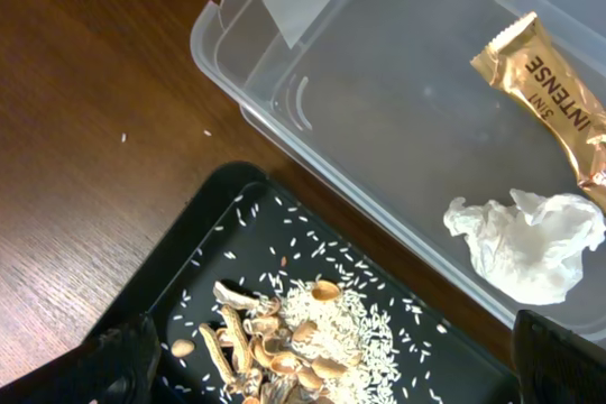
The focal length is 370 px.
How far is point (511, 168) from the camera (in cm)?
25.7
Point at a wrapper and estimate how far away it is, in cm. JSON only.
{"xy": [584, 135], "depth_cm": 22.5}
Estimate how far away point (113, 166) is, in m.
0.290
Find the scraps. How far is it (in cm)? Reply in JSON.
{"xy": [282, 338], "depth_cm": 26.2}
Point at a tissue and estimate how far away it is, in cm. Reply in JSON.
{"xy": [528, 240], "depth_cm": 20.4}
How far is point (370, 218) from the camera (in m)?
0.267
